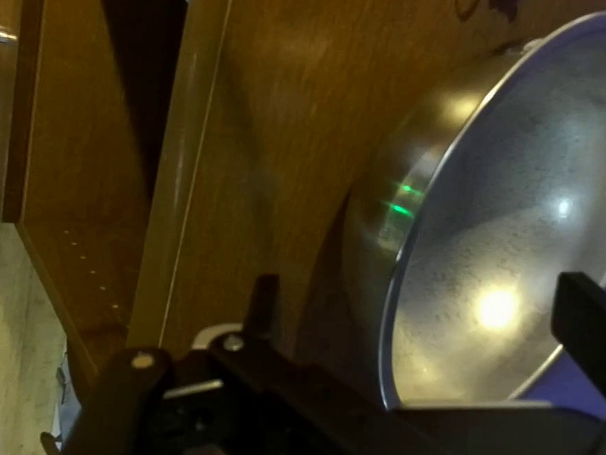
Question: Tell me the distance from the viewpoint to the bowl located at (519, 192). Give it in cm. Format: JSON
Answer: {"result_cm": 28.3}

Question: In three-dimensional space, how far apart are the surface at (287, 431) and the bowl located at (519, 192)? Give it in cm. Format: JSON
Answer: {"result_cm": 23.6}

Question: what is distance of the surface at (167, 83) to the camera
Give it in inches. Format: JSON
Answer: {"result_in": 22.3}

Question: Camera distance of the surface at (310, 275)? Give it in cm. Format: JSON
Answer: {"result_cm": 23.5}

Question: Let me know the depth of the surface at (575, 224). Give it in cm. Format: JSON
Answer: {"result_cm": 28.7}

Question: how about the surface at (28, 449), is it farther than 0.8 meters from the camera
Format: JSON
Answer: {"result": true}

